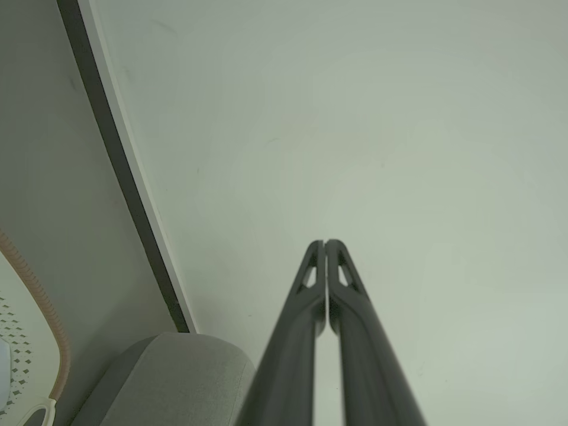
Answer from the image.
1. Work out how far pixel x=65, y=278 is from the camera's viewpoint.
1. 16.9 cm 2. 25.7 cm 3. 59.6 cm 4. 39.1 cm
3.
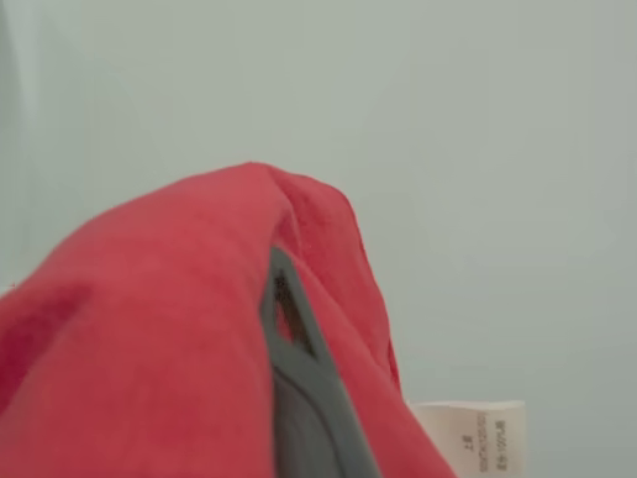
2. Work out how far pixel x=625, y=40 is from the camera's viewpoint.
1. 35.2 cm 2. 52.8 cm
2.
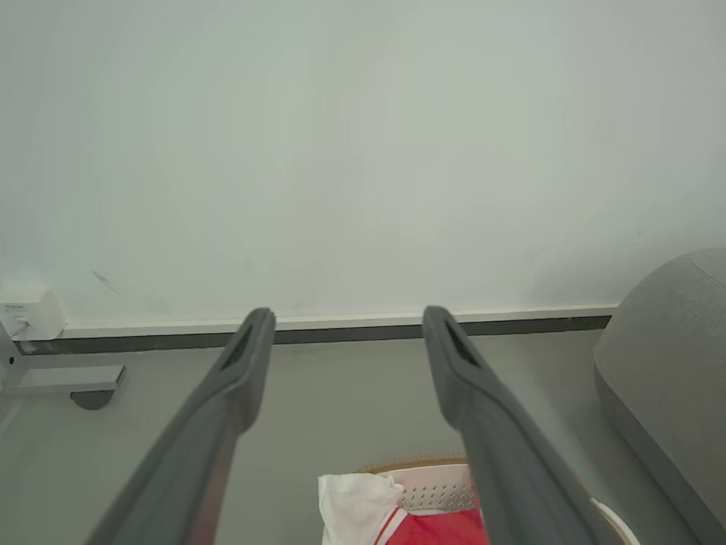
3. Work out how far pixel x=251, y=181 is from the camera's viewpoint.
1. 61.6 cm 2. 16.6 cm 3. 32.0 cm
1.
